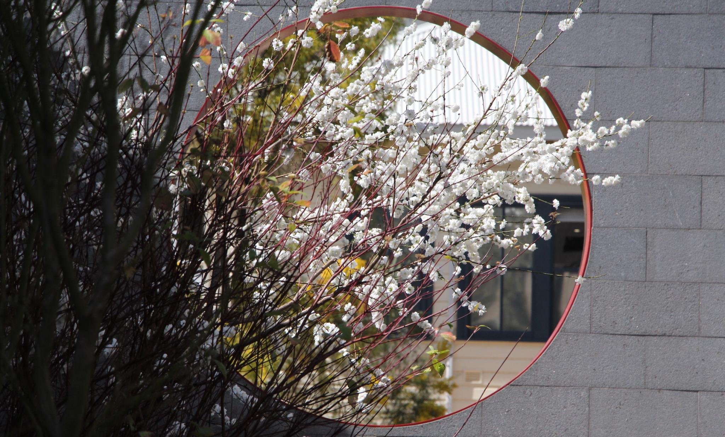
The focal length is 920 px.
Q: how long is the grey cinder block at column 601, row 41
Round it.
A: 0.4 metres
